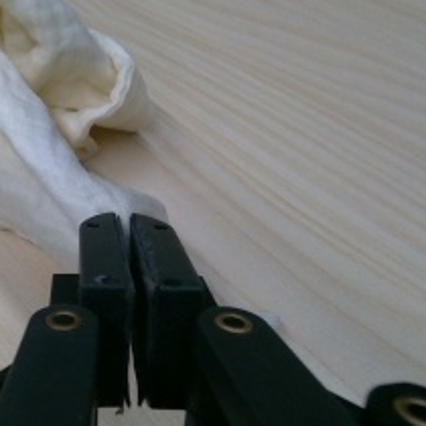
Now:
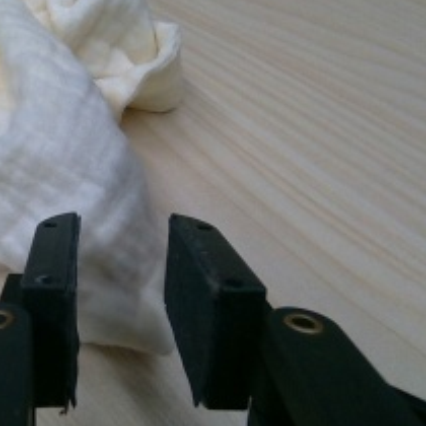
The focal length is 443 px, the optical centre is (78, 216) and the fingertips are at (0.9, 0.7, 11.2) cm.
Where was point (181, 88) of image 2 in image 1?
[151, 110]
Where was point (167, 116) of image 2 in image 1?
[151, 130]
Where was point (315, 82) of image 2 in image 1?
[294, 90]
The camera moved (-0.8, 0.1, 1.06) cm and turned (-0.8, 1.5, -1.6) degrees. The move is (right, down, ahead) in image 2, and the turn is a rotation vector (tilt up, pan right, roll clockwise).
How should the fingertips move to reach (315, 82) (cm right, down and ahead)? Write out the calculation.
In image 1: (294, 90)
Lens distortion: small
Without the rotation = (294, 90) rotated by (0.8, -1.5, 1.6) degrees = (284, 91)
Shift in x = 284 − 315 = -31 px
Pixels from centre = 284 − 78 = 206 px
Depth = (focal length × move right − pixels from centre × move ahead) ÷ shift = (443 × (-0.8) − 206 × 1.06) ÷ (-31) = (-354.4 − 218.36) ÷ (-31) = -572.76 ÷ (-31) = 18.5 cm
Right of the camera = (x − centre x) × depth ÷ focal length = (315 − 78) × 18.5 ÷ 443 = 9.9 cm
Down from the camera = (y − centre y) × depth ÷ focal length = (82 − 216) × 18.5 ÷ 443 = -5.6 cm
From the fingertips = (right, down, depth) − fingertips = (9.9, -5.6, 18.5) − (0.9, 0.7, 11.2) = (9.0, -6.3, 7.3) cm
Between the fingers? no
